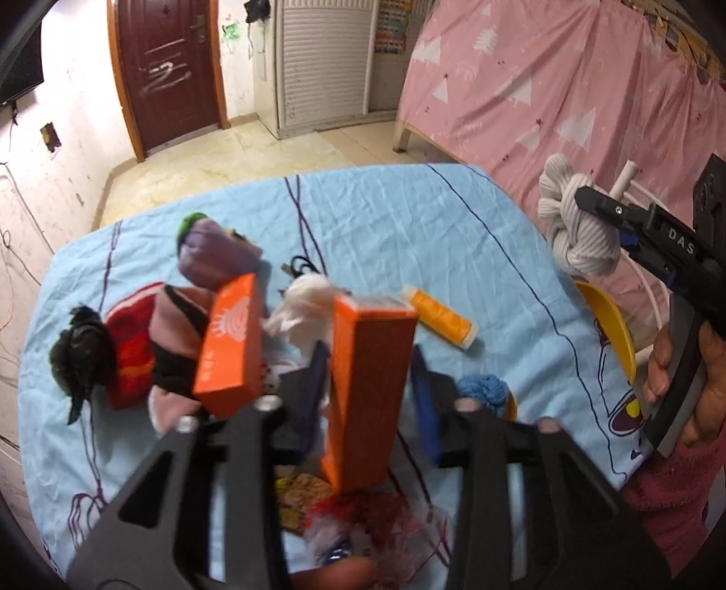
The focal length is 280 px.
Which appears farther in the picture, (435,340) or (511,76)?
(511,76)

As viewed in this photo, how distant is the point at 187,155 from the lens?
1.671 m

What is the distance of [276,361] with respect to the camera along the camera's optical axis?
14.1 centimetres

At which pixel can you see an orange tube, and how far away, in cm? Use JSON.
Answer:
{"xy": [443, 320], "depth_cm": 17.5}

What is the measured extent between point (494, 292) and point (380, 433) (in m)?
0.156

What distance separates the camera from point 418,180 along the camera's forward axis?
286mm

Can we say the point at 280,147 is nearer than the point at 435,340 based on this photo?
No

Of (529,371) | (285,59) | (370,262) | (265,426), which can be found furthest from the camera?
(285,59)

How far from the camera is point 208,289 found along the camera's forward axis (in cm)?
15.3

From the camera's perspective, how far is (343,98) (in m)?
1.822

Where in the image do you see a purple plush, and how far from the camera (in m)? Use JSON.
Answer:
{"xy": [213, 254], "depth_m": 0.154}

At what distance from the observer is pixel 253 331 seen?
0.130m

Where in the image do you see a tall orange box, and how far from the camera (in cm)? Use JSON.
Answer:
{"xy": [370, 386], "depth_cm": 9.5}

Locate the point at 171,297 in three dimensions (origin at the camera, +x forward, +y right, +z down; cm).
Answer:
(11.8, -10.0, 0.5)

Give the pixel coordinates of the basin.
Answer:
[608,331]

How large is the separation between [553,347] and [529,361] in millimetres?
29

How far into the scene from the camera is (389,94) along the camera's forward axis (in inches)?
79.28

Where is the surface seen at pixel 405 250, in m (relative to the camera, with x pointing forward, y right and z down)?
(0.224, 0.031, -0.029)

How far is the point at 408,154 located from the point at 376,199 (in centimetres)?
179.5

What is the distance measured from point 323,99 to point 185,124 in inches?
48.33

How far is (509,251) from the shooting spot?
0.788 feet

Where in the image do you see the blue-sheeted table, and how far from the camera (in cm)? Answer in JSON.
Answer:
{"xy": [386, 218], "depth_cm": 24.4}

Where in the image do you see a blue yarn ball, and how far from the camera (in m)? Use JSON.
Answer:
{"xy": [483, 393], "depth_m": 0.128}
